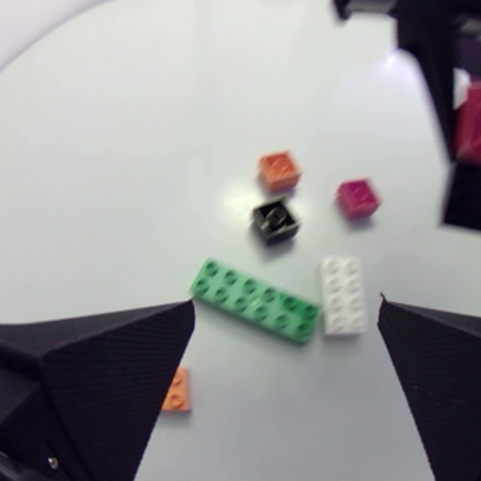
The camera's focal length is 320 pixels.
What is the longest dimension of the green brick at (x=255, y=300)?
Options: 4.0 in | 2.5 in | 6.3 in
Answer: 4.0 in
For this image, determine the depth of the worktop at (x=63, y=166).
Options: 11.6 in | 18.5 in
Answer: 11.6 in
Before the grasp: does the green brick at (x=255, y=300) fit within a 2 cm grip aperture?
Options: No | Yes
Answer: No
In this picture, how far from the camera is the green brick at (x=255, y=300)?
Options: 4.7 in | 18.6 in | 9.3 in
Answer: 9.3 in
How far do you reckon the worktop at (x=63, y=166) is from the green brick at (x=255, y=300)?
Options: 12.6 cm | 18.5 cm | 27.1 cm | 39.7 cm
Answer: 27.1 cm
